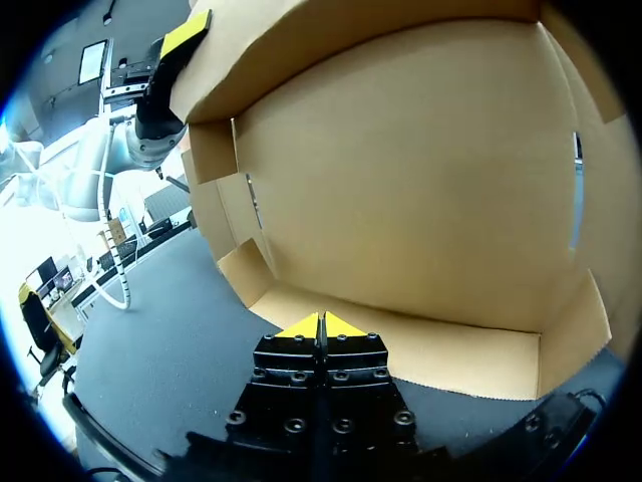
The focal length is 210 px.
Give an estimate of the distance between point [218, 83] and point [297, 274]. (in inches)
It's about 5.6 inches.
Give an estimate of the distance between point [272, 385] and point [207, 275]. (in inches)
It's about 8.0 inches.
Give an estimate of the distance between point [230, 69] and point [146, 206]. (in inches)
It's about 120.1 inches.
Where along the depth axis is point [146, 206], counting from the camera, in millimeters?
About 2058 millimeters.
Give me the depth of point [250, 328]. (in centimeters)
Around 12.8 centimeters.
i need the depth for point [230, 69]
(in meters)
I'd estimate 0.077 meters.
